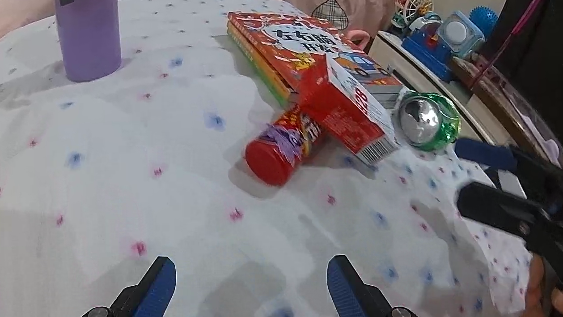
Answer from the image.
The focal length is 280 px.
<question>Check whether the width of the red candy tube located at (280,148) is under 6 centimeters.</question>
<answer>Yes</answer>
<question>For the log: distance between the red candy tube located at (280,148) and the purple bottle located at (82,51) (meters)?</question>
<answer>0.204</answer>
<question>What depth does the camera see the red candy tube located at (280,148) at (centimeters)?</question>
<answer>17.0</answer>
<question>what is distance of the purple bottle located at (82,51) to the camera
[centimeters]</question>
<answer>19.9</answer>
